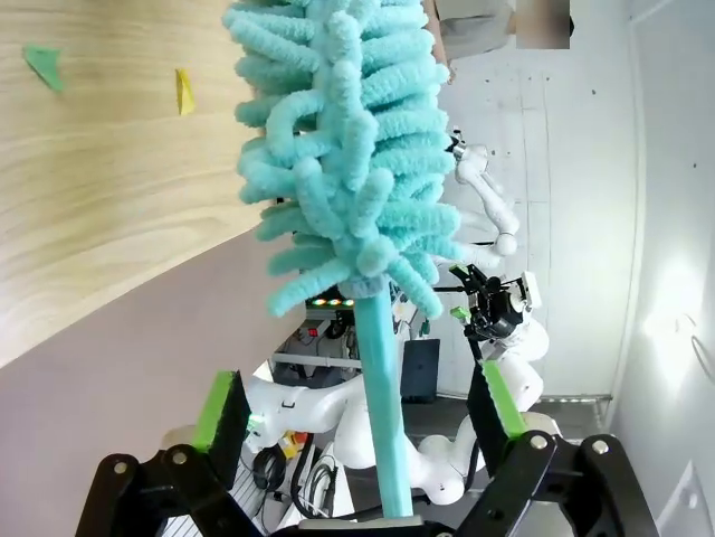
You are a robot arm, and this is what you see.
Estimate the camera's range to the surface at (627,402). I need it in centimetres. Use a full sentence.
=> Along the camera's viewing axis, the surface at (627,402) is 303.9 centimetres out.
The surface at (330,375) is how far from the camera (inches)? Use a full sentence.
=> Relative to the camera, the surface at (330,375) sits at a depth of 93.7 inches.
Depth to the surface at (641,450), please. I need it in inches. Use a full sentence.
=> The camera is separated from the surface at (641,450) by 98.8 inches.
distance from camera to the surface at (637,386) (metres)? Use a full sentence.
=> From the lens, the surface at (637,386) is about 2.838 metres away.
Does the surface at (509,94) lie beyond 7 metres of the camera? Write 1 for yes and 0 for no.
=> 0
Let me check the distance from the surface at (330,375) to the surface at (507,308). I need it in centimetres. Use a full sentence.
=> The actual distance between the surface at (330,375) and the surface at (507,308) is close to 176.4 centimetres.
